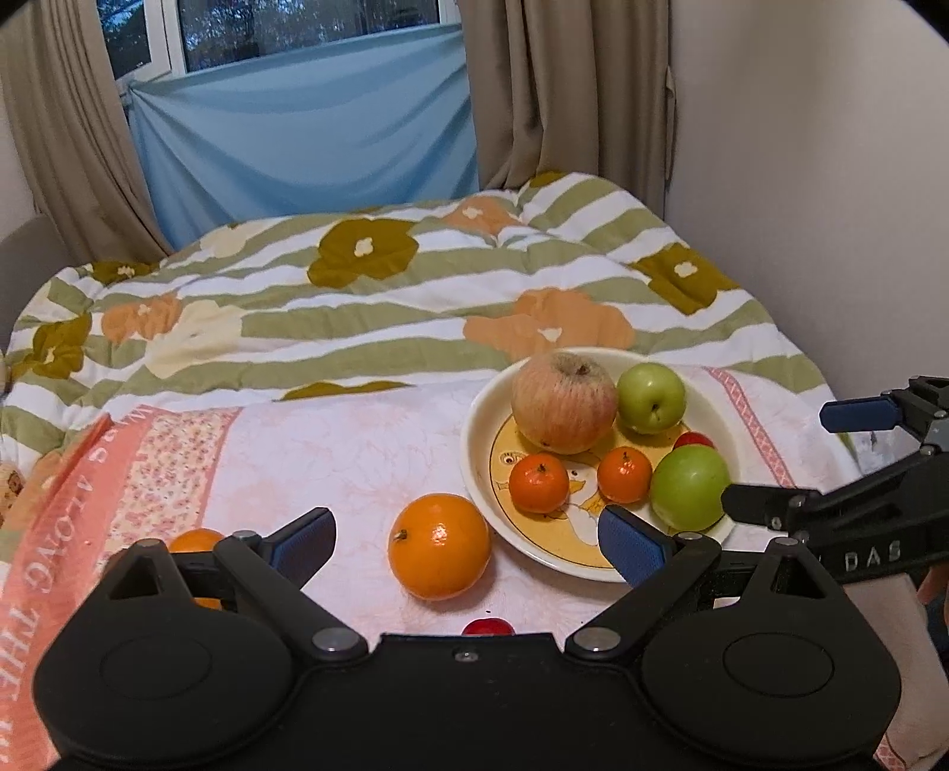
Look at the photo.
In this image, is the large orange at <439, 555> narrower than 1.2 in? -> no
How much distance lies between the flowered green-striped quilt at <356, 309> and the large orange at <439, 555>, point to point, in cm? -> In the real scene, the flowered green-striped quilt at <356, 309> and the large orange at <439, 555> are separated by 65.3 cm, point to point.
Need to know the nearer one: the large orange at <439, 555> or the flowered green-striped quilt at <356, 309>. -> From the camera's viewpoint, the closer of the large orange at <439, 555> and the flowered green-striped quilt at <356, 309> is the large orange.
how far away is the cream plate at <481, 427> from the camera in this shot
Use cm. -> The distance between the lens and the cream plate at <481, 427> is 31.2 cm.
